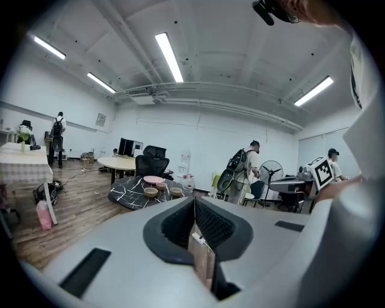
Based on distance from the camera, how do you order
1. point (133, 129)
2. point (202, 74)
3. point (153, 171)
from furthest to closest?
point (133, 129), point (202, 74), point (153, 171)

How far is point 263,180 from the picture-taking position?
2380mm

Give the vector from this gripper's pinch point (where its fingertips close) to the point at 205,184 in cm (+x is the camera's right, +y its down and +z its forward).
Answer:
(39.4, 94.0, 267.7)

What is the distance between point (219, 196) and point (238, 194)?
40.01 inches

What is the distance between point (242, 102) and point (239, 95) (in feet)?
0.968

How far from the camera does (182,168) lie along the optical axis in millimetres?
2701

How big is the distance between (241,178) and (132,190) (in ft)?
5.677

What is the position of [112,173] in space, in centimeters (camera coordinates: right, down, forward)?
(-162.4, 38.7, 146.0)

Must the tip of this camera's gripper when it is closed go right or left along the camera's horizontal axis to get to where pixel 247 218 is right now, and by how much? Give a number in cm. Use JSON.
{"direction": "right", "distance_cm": 3.0}

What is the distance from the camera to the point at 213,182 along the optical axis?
7.072 feet

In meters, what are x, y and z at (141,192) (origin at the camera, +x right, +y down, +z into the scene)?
(-0.446, 0.336, 0.699)

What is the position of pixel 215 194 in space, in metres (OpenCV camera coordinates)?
(0.570, 1.045, 2.175)

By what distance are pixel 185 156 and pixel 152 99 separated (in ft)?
7.649

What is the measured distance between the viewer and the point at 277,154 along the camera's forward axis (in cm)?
252.9

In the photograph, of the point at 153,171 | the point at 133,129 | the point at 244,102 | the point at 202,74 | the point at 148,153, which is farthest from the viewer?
the point at 133,129

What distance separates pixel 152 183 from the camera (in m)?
0.917

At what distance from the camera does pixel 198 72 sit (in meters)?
2.203

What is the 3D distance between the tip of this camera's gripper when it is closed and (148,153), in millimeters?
1235

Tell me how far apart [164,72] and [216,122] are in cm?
235.7

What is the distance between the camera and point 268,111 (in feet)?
7.988

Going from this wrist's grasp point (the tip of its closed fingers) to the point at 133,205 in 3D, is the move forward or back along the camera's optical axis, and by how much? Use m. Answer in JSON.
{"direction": "forward", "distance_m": 0.379}

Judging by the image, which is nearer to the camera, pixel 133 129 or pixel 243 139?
pixel 243 139

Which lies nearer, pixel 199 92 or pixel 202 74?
pixel 202 74

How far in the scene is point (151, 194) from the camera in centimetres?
64.1

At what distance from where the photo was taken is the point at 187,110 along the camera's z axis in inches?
120.18

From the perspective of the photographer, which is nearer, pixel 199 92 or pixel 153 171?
pixel 153 171

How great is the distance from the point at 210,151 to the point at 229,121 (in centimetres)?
120.6
